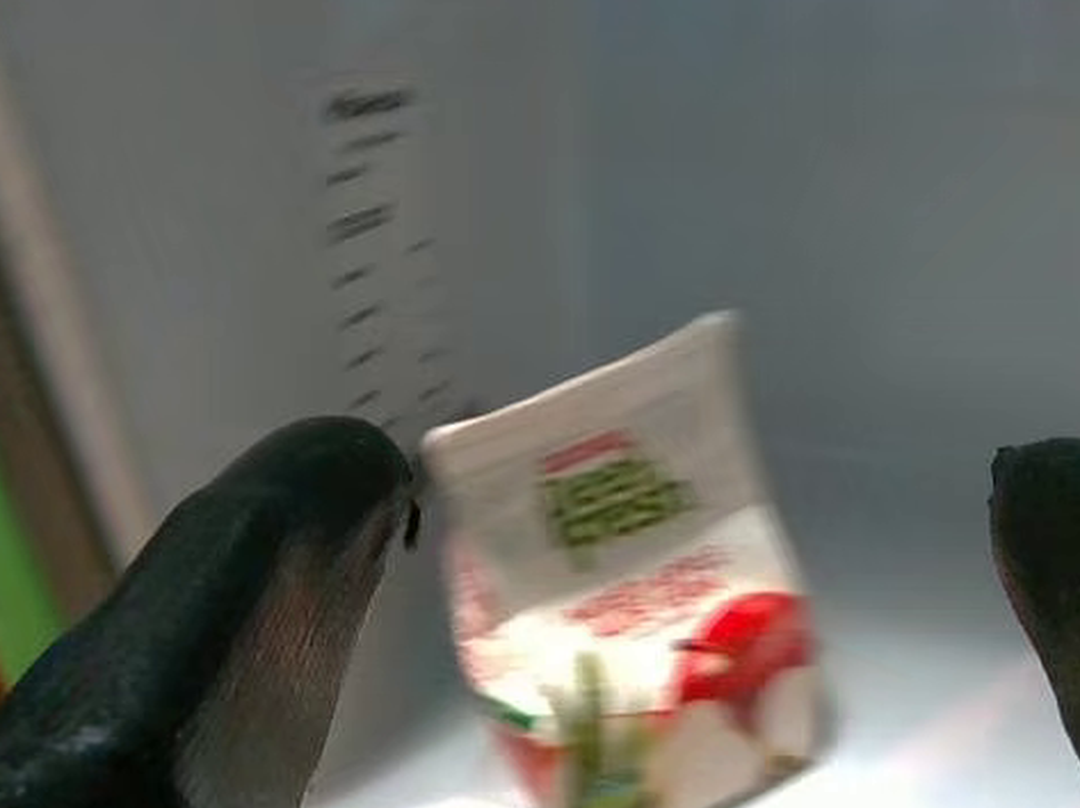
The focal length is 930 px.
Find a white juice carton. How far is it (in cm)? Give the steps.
Location: (631, 619)
Edge pixels: (457, 638), (792, 555)
Size in the image = sqrt((792 - 457)**2 + (638 - 555)**2) = 345 px
Actual size ~ 7.8 cm
Depth = focal length * actual size / size in the image = 930 * 7.8 / 345 = 21.0 cm
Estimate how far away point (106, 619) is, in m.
0.063
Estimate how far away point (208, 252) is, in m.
0.172
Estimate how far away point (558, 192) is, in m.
0.300
